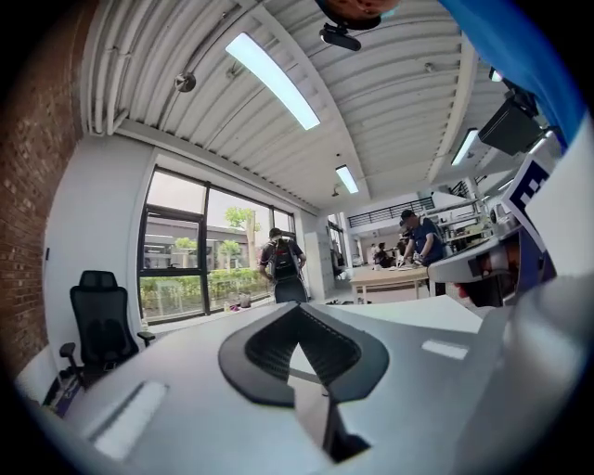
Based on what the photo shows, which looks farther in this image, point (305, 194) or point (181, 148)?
point (305, 194)

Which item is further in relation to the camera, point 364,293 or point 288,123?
point 364,293

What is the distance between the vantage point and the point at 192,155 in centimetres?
158.8

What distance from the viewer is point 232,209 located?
260.6cm

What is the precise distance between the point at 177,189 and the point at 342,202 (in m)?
4.597

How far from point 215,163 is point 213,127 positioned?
0.584m

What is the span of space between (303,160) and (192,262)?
8.430 feet

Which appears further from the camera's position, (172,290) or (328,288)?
(328,288)

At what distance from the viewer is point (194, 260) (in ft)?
5.959

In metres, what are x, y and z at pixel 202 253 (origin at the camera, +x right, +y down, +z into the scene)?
(-1.403, 0.277, 1.891)

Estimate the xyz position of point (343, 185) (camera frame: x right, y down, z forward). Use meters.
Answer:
(1.294, -1.354, 3.517)

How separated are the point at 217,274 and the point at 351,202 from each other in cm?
439.5

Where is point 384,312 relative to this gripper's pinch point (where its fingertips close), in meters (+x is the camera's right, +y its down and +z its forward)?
(0.439, 0.332, 0.472)

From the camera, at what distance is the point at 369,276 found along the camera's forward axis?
5.769ft

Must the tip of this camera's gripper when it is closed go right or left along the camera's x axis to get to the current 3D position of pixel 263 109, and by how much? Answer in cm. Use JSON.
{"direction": "left", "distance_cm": 40.5}

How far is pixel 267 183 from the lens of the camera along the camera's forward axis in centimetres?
296.5

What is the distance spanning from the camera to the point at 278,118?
4.986 feet

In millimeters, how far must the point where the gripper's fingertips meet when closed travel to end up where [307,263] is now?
3892

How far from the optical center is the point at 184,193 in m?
1.811

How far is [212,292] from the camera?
1956 millimetres

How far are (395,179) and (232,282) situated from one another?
186.07 inches

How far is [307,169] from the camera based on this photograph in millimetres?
2732

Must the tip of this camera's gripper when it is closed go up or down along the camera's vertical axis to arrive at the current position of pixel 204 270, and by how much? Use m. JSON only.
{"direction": "down", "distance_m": 0.473}

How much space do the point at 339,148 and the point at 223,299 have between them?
3294mm

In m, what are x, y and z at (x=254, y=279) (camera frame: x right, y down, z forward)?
(-0.839, 0.914, 2.758)

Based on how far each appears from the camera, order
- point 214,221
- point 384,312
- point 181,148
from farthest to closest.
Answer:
1. point 214,221
2. point 181,148
3. point 384,312

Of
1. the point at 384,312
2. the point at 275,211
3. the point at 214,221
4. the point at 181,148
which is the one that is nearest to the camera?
the point at 384,312
